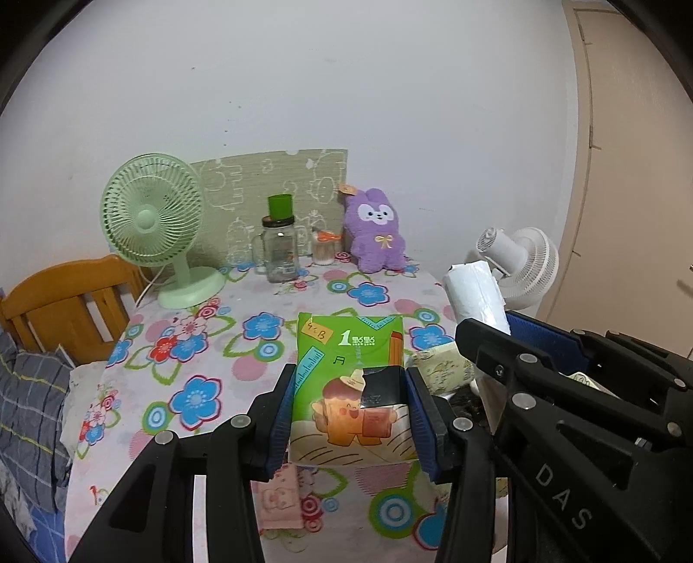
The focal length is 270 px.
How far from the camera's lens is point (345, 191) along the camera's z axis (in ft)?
2.068

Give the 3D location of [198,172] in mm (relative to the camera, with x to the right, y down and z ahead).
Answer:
(-364, -313, 511)

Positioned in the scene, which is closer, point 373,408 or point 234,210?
point 373,408

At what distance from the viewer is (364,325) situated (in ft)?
0.409

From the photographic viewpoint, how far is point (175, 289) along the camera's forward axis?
0.507 m

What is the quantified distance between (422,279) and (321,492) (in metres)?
0.493

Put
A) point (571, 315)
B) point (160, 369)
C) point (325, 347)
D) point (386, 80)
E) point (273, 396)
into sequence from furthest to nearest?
point (571, 315), point (386, 80), point (160, 369), point (325, 347), point (273, 396)

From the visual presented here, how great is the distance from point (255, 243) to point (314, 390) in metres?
0.627

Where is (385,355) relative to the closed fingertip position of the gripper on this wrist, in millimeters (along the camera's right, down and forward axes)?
(16, -11, -16)

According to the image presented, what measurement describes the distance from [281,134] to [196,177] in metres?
0.268

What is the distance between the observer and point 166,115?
400 mm

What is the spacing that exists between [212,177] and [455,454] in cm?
68.4

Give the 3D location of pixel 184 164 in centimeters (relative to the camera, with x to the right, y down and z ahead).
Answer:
(-27.5, -22.9, 33.8)

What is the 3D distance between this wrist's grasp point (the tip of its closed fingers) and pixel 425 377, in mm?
168

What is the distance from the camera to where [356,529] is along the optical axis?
0.600ft

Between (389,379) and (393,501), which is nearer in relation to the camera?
(389,379)

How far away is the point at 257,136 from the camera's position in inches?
20.23

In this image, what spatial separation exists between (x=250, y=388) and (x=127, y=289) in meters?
0.577

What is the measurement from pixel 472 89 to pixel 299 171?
1.970 ft

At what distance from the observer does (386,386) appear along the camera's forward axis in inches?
4.12

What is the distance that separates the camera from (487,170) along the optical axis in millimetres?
721

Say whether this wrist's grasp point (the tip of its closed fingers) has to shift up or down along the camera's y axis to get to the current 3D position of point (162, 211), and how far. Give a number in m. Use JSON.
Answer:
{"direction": "up", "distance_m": 0.186}

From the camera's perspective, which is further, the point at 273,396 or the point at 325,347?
the point at 325,347

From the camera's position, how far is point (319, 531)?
0.590 ft

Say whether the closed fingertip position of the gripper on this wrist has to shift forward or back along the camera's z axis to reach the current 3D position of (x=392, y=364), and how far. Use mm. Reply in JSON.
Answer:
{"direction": "back", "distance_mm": 19}

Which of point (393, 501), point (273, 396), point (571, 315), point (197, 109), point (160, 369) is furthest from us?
point (571, 315)

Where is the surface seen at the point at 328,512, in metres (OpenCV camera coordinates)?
(-0.020, 0.203, 0.199)
